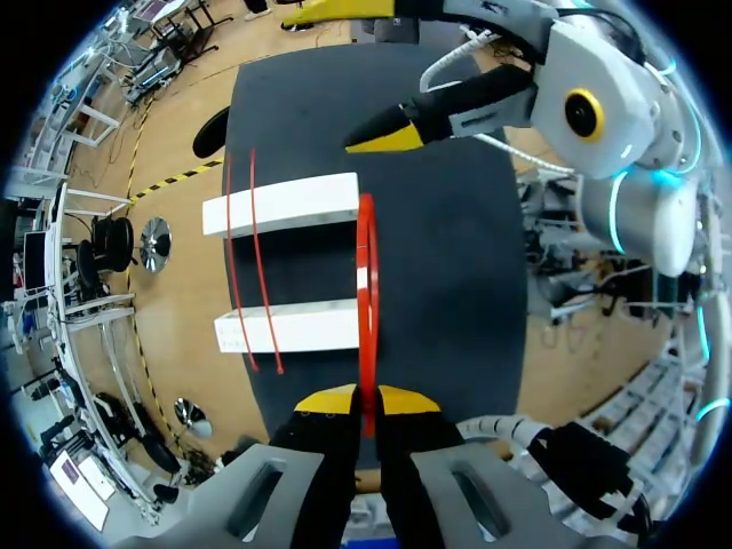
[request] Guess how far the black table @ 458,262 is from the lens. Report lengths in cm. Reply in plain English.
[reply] That's 49.6 centimeters.
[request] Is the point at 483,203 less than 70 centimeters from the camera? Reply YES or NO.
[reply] YES
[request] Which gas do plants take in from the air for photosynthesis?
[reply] Carbon dioxide
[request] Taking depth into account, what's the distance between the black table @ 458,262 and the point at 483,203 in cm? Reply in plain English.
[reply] I get 15.3 centimeters.
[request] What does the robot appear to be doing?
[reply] It seems to be handling a red band or loop next to two white blocks.
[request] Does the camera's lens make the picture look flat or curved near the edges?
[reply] Curved, like a fisheye view
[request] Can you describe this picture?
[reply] A wide-angle view shows a gripper with yellow tips at a red loop over a dark table with two white blocks, while another robot arm reaches in and a cluttered workspace surrounds them.
